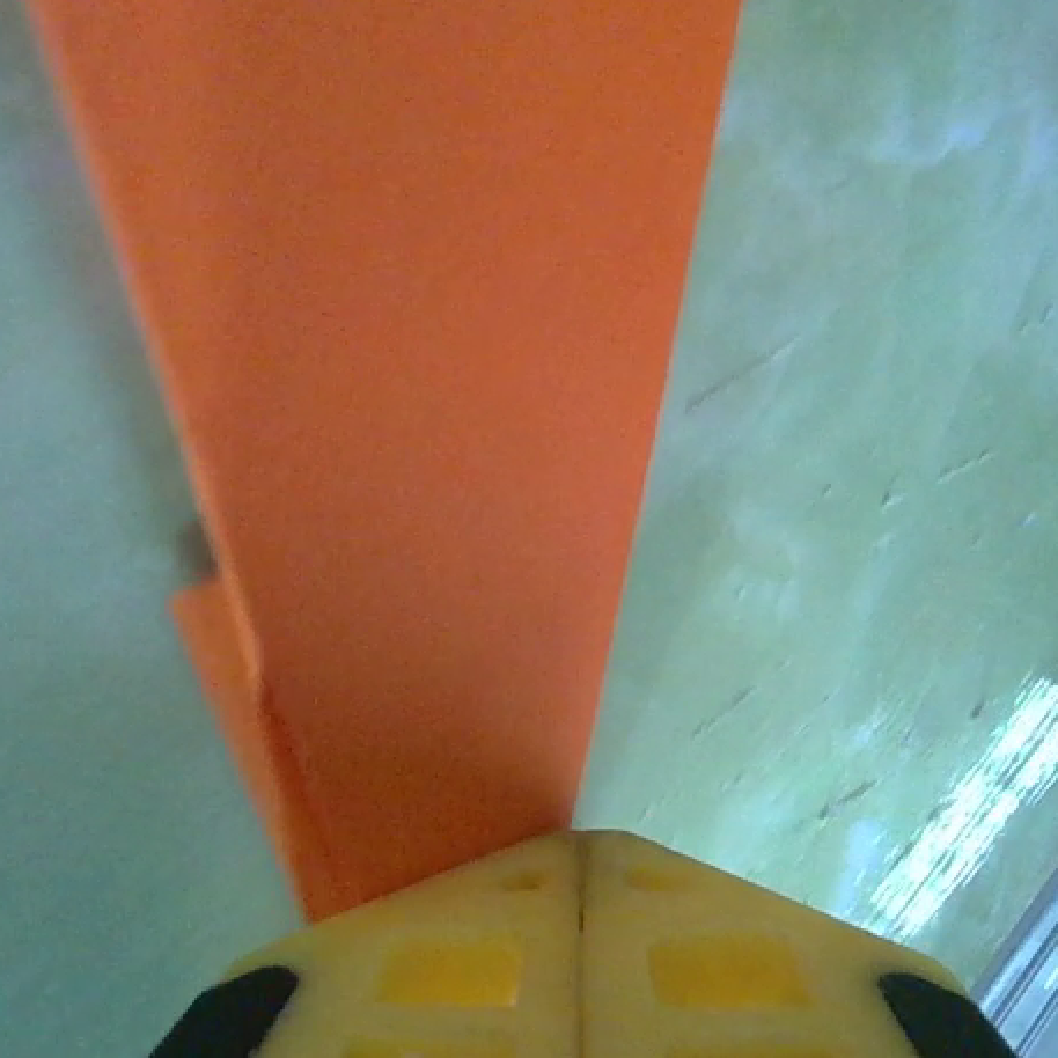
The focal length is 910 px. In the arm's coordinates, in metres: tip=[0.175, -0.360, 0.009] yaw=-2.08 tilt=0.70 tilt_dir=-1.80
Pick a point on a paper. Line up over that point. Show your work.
Paper: at (436, 401)
Spot straight below the gripper: (582, 823)
Error right in the picture ≈ -0.017 m
Error up in the picture ≈ 0.047 m
Picture right, in the arm's axes = (cos(yaw), sin(yaw)) = (cos(-2.08), sin(-2.08)) = (-0.487, -0.873)
Picture up, in the arm's axes = (-sin(yaw), cos(yaw)) = (0.873, -0.487)
Move = error right × picture right + error up × picture up = -0.017 × (-0.487, -0.873) + 0.047 × (0.873, -0.487) = (0.049, -0.008) m
Target = tip + move = (0.175, -0.360) + (0.049, -0.008) = (0.224, -0.368) m
Distance to move = √(0.049² + (-0.008)²) = 0.050 m
Lined up before moving (within 0.02 m)? 0.050 ≥ 0.02, so no
